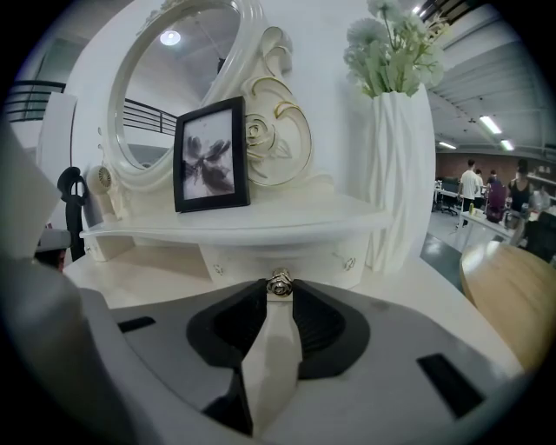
For this image, determine the depth of the spot at [364, 205].

12.0 centimetres

For this image, determine the depth of the spot at [255, 131].

16.5 centimetres

For this image, determine the depth of the small drawer @ [299, 256].

11.7 centimetres

For this image, determine the depth of the spot at [179, 188].

15.9 centimetres

For this image, determine the depth of the spot at [279, 290].

10.8 centimetres

For this image, determine the depth of the spot at [256, 120].

16.5 centimetres

Of the two, the spot at [222, 171] and the spot at [184, 253], which is closest to the camera?

the spot at [222, 171]

